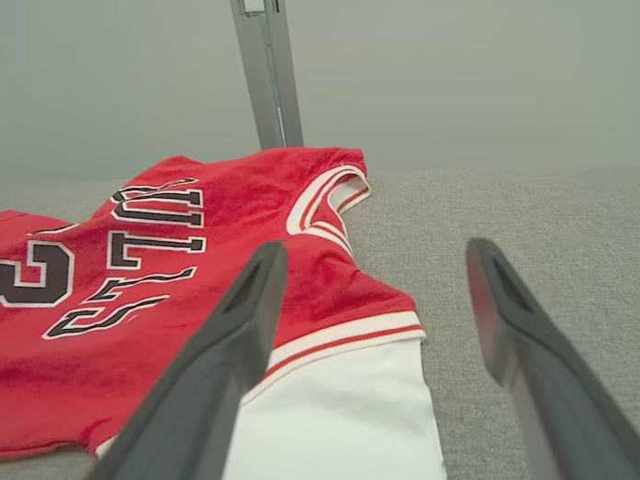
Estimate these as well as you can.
Relative to the camera, point x=497, y=144 sits at a depth of 26.4 inches.
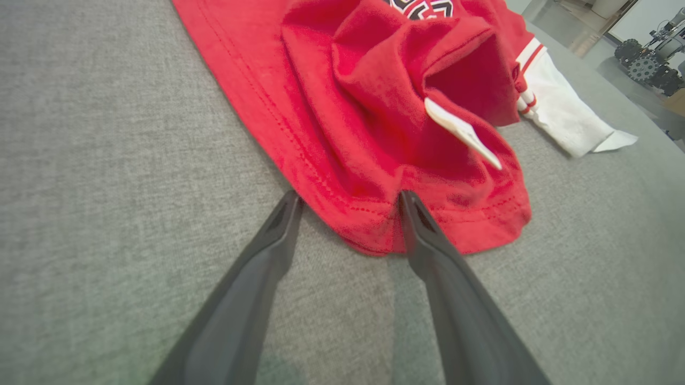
Relative to the camera, point x=143, y=124 sits at a depth of 3.2 inches.
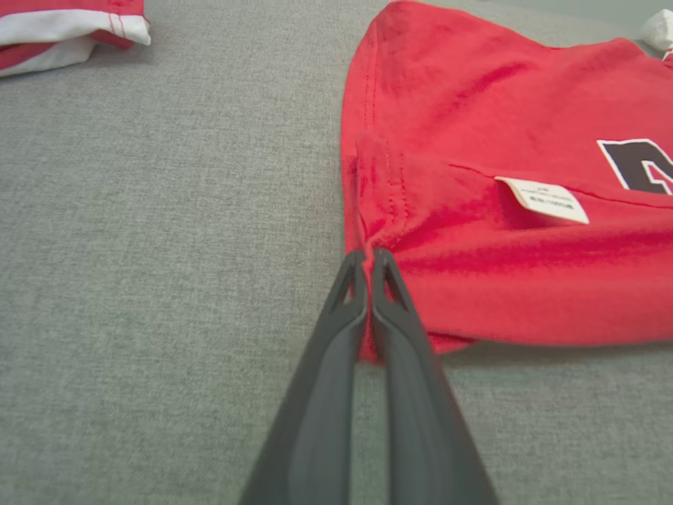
Relative to the camera, point x=580, y=338 sits at a depth of 4.7 inches.
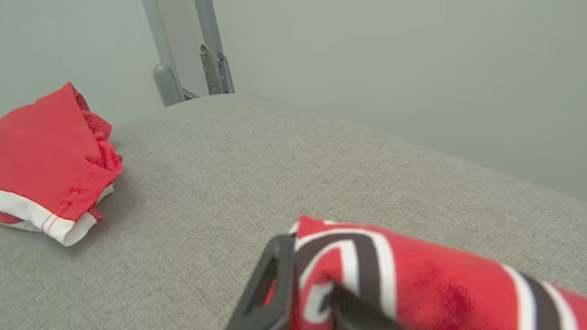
Relative to the camera, point x=79, y=110 sits at a depth of 15.3 inches.
